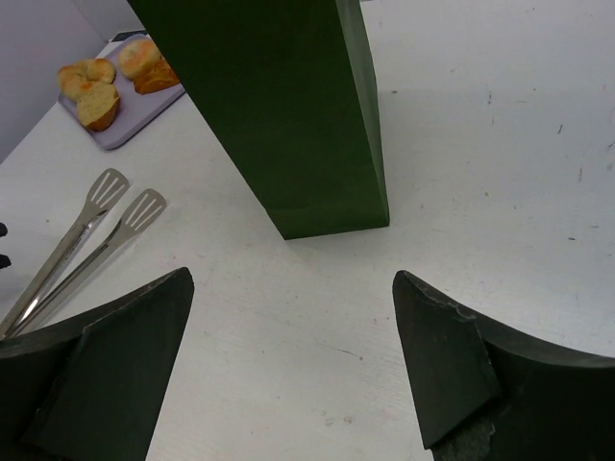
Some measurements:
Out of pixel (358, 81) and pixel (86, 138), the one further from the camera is pixel (86, 138).
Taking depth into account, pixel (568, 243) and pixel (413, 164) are 16 cm apart.
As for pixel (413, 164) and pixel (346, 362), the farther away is pixel (413, 164).
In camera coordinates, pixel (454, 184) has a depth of 37 cm.
